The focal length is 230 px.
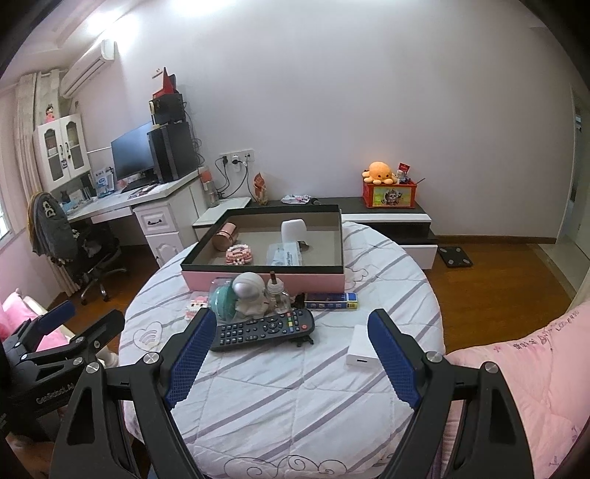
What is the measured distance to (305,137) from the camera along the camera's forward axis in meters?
1.354

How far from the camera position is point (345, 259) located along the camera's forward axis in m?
0.428

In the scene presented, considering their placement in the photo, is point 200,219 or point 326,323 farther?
point 200,219

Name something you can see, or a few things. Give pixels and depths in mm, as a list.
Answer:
- black remote (263, 329): 291 mm
- blue box (331, 300): 329 mm
- small bottle (277, 293): 318 mm
- orange plush (382, 171): 1222 mm
- white charger (360, 352): 240 mm

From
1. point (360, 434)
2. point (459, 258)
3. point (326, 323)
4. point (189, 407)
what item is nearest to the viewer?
point (360, 434)

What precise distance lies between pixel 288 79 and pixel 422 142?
0.986m

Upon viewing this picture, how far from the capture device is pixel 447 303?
1.100 meters

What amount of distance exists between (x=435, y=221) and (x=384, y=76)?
1151mm

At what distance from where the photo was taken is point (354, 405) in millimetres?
199

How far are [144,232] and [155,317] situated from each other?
116.7 centimetres

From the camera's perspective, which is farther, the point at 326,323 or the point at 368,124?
the point at 368,124

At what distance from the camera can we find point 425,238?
1210 millimetres

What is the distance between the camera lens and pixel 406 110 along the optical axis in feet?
3.725

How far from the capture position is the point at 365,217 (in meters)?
1.257

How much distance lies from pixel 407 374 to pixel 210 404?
243mm

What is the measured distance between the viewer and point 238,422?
0.638ft

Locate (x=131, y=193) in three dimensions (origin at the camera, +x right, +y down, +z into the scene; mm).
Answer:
(-1121, -419, 1280)

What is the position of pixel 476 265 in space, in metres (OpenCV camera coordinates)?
(1.432, 0.096, 1.316)
